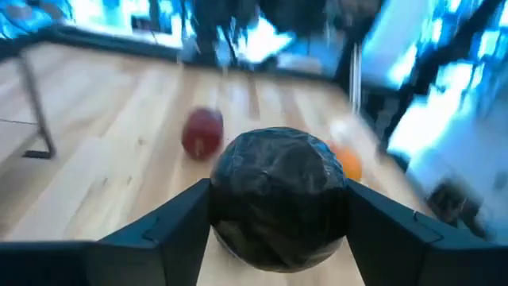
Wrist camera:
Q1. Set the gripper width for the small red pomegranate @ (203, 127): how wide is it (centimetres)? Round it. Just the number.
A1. 5

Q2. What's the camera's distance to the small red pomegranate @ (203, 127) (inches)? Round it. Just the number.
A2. 14

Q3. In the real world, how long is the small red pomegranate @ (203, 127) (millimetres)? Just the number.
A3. 78

